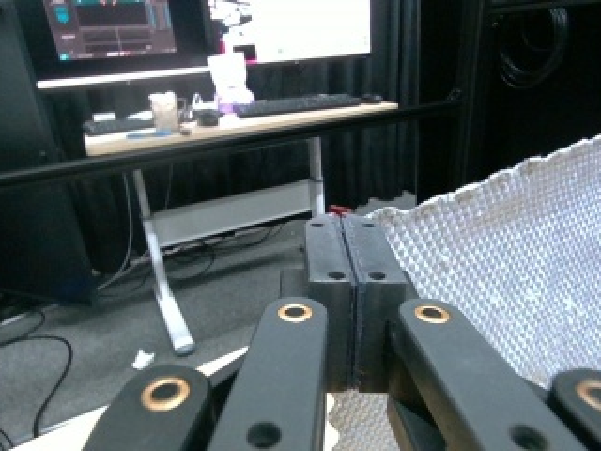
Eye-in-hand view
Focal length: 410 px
camera depth of the point at 278,311: 0.07 m
camera depth of the point at 406,301: 0.08 m
camera depth of the point at 169,49: 1.40 m
